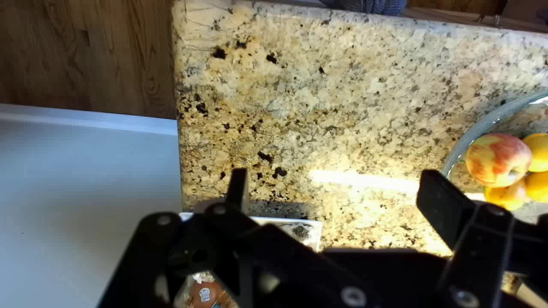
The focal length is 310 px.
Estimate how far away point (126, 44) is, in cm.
141.0
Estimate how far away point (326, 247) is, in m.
0.66
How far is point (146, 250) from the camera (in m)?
0.09
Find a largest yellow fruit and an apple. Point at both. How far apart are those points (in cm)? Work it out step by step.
Largest yellow fruit: pixel (535, 140), depth ≈ 47.7 cm
Apple: pixel (499, 156), depth ≈ 45.0 cm
Difference across the image ≈ 7.8 cm
Depth difference = 47.7 − 45.0 = 2.7 cm
Total distance = √(difference across the image² + depth difference²) = √(7.8² + 2.7²) = 8.3 cm
